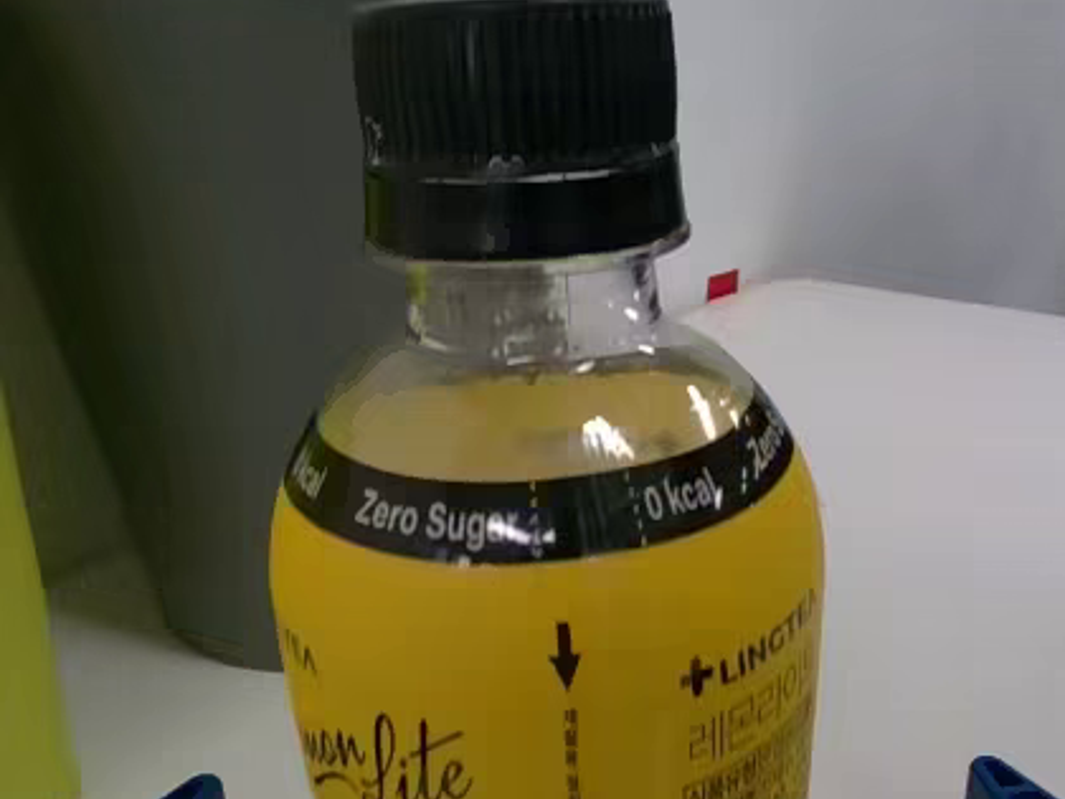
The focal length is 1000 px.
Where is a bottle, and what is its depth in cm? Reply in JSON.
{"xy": [543, 762], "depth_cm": 9.3}
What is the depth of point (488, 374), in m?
0.096
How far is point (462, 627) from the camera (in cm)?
8.9
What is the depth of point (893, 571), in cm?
40.4
